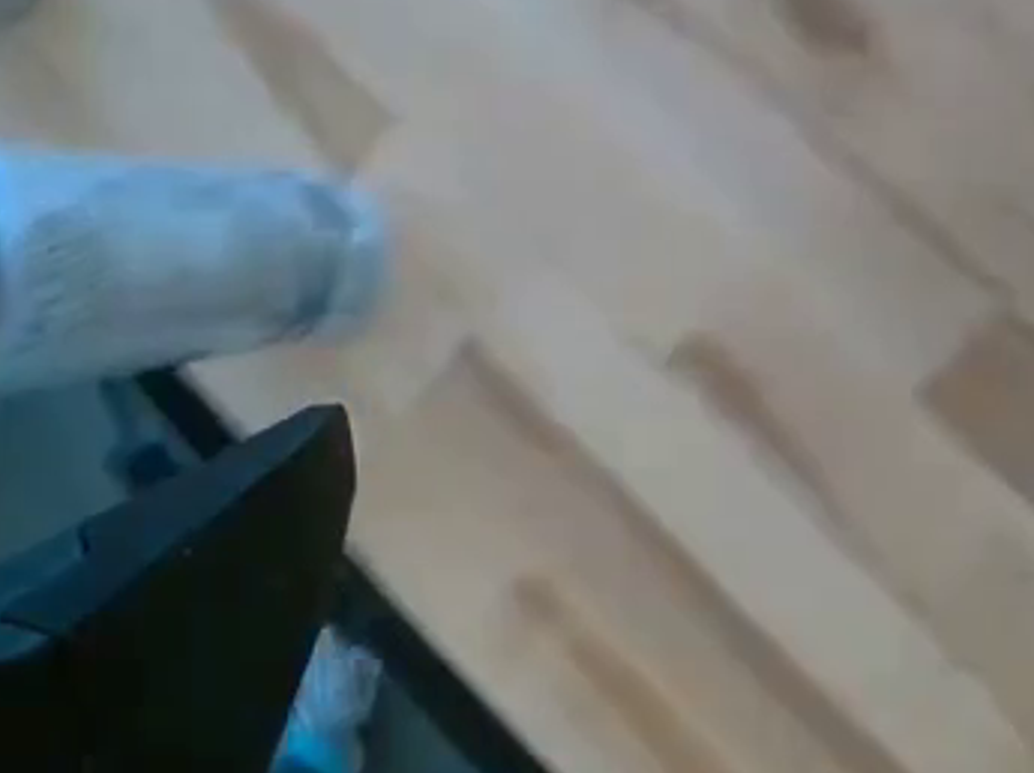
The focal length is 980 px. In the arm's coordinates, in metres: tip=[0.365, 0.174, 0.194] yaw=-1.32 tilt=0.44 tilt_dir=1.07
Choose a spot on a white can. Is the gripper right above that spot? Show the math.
White can: pixel (7, 268)
Where the gripper would land: (893, 313)
Offset right in the picture ≈ -0.159 m
Offset up in the picture ≈ 0.018 m
Picture right, in the arm's axes = (cos(yaw), sin(yaw)) = (cos(-1.32), sin(-1.32)) = (0.248, -0.969)
Picture up, in the arm's axes = (-sin(yaw), cos(yaw)) = (0.969, 0.248)
Move = offset right × picture right + offset up × picture up = -0.159 × (0.248, -0.969) + 0.018 × (0.969, 0.248) = (-0.022, 0.159) m
Goal = tip + move = (0.365, 0.174) + (-0.022, 0.159) = (0.343, 0.333) m
Distance to move = √((-0.022)² + 0.159²) = 0.161 m
Lined up (within 0.02 m)? 0.161 ≥ 0.02, so no
